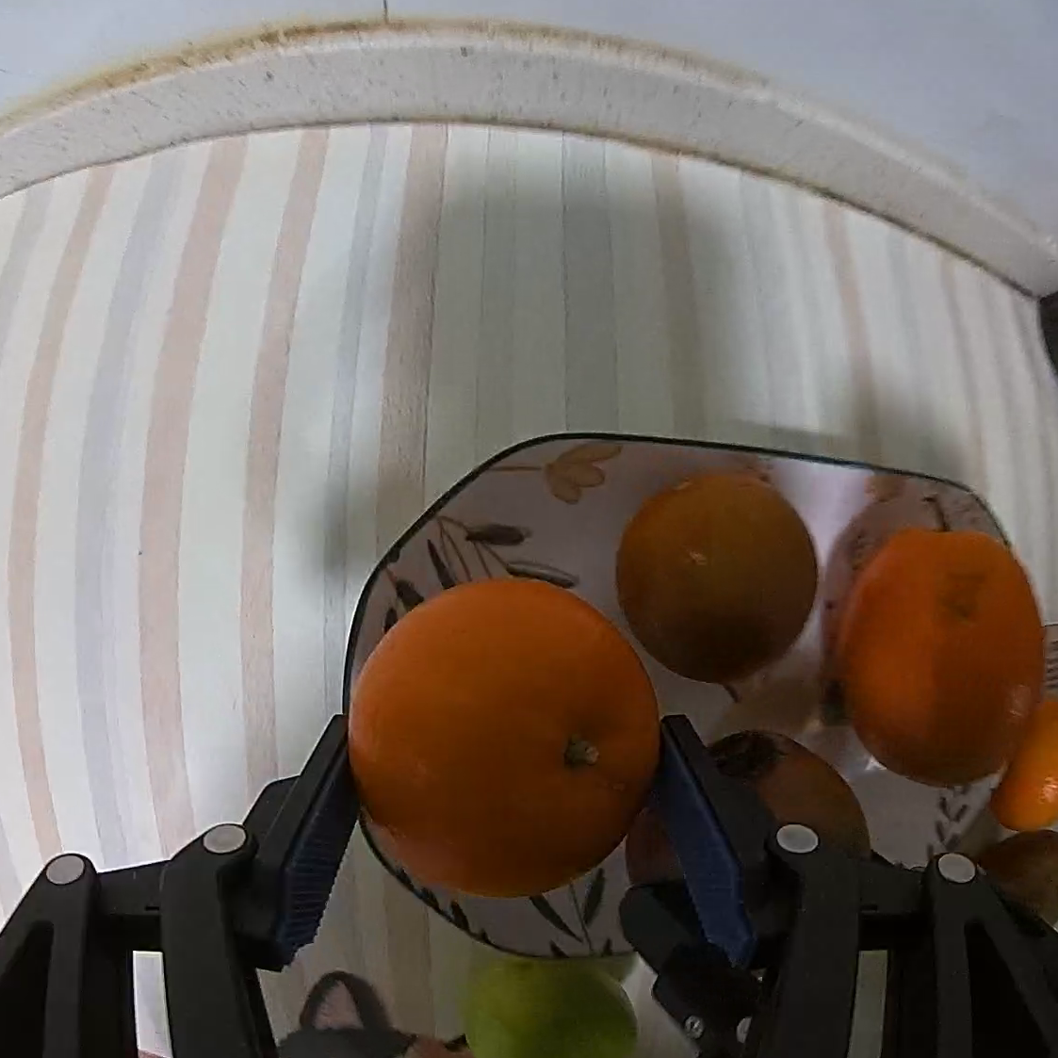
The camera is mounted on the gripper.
If I add a logo on one half, which half keeps it off the printed cat, left or right?
Answer: right
Ignoring the half of the frame that the printed cat is in, which half remains to look at, right or left?
Answer: right
With one ping from a sonar on the camera, would it pick up the echo off the big orange seen at (504, 713) after the one off the printed cat?
Answer: no
Reading the photo as a north-up map, which of the printed cat or the big orange seen at (504, 713) would you reach first when walking in from its northern edge?
Answer: the big orange
